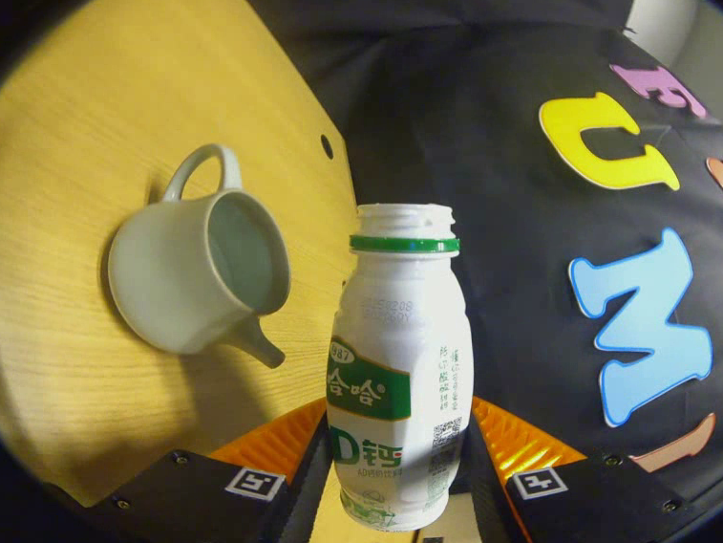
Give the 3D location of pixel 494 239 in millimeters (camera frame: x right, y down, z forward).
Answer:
(243, -67, 518)

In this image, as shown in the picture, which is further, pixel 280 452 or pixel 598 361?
pixel 598 361

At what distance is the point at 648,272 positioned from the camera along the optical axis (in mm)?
374

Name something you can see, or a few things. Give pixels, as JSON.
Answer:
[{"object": "wooden table", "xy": [70, 159]}, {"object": "water bottle", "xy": [402, 368]}]

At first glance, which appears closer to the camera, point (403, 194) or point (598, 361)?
point (598, 361)

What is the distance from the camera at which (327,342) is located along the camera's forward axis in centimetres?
31.6

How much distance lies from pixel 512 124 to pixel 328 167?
1.428 ft

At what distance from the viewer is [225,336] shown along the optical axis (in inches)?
4.45

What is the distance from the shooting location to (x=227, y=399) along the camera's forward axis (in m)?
0.155

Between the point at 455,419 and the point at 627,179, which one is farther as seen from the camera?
the point at 627,179

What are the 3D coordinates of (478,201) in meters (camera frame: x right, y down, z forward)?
(0.229, -0.158, 0.551)

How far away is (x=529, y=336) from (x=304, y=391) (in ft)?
1.298

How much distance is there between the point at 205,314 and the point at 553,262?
539 millimetres

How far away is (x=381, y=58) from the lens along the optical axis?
600 millimetres

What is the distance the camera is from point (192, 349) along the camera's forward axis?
11.6cm

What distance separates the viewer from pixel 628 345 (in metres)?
0.365

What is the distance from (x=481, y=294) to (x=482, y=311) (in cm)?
3.3

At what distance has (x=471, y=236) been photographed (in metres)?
0.538
